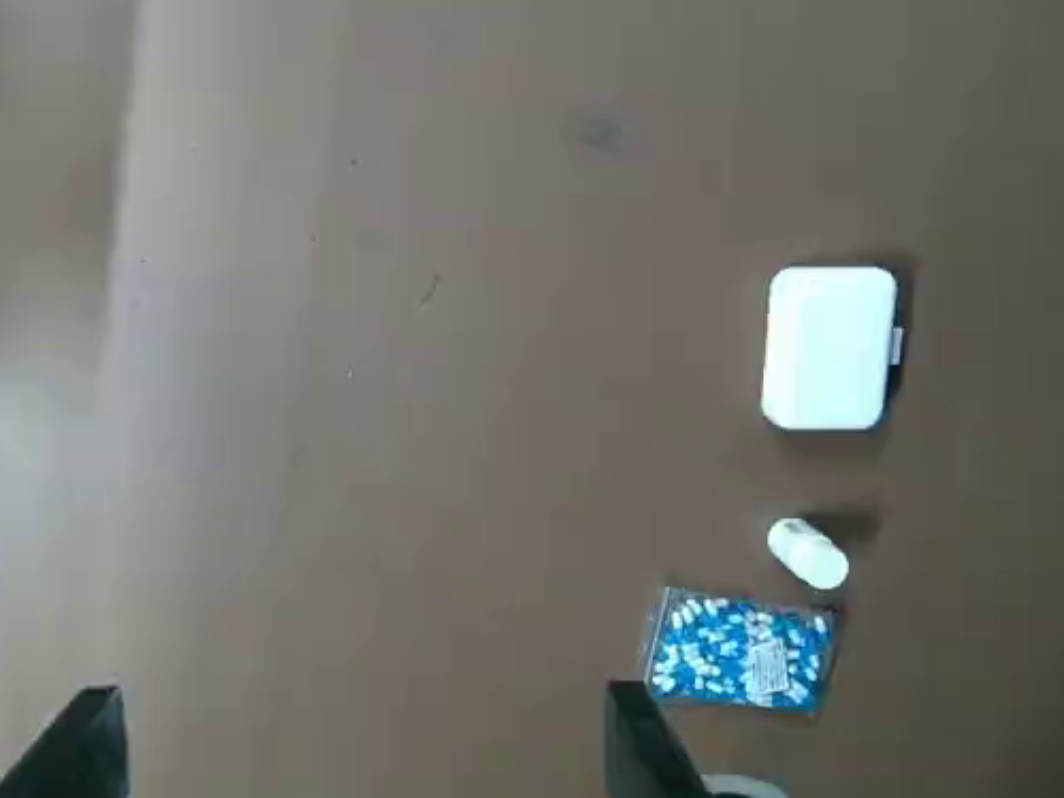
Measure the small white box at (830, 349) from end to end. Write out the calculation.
Real size ≈ 10.7 cm
Endpoints: (830, 267), (830, 429)
Apparent size = 429 - 267 = 162 px
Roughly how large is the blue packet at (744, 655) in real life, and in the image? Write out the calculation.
Real size ≈ 13.9 cm
Endpoints: (651, 642), (831, 667)
Apparent size = sqrt((831 - 651)^2 + (667 - 642)^2) = 182 px
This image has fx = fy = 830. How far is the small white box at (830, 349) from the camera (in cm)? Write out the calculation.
Distance = focal length * real size / apparent size = 830 * 10.7 / 162 = 54.8 cm
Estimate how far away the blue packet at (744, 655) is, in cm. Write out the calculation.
Distance = focal length * real size / apparent size = 830 * 13.9 / 182 = 63.4 cm
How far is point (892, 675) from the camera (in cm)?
62.7
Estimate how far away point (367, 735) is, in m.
0.628
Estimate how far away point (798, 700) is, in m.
0.619
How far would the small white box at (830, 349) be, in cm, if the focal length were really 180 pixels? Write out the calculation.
Distance = focal length * real size / apparent size = 180 * 10.7 / 162 = 11.9 cm
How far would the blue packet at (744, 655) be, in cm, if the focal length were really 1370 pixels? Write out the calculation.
Distance = focal length * real size / apparent size = 1370 * 13.9 / 182 = 104.6 cm
